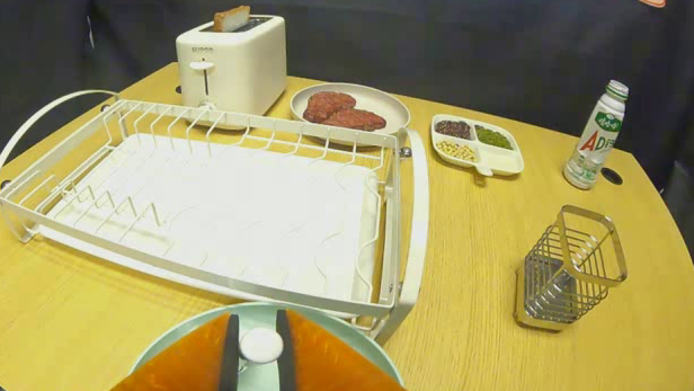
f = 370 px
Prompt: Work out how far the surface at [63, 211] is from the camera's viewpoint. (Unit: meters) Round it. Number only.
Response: 0.35

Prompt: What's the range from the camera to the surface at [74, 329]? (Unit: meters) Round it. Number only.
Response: 0.24

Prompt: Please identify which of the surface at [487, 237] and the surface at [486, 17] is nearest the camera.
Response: surface at [487, 237]

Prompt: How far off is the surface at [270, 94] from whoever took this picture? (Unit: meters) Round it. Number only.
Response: 0.59

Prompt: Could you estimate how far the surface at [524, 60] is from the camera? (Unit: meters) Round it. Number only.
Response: 0.68

